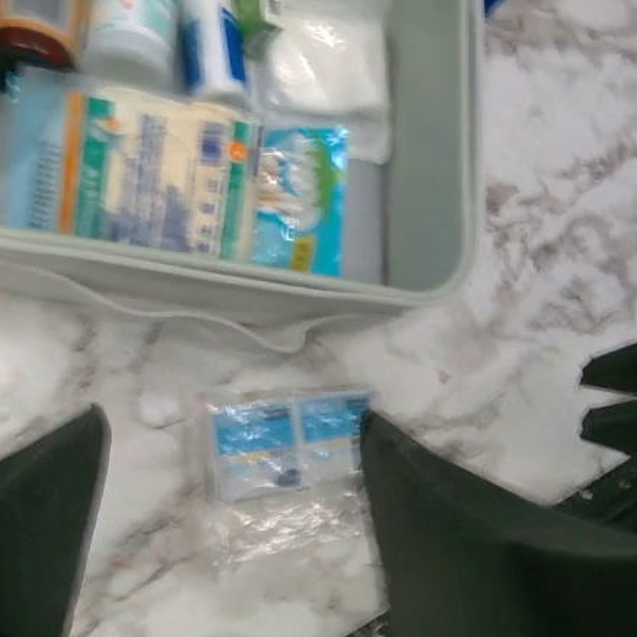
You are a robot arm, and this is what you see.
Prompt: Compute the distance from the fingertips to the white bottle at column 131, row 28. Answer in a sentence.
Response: Measured from the fingertips, the white bottle at column 131, row 28 is 21.4 cm away.

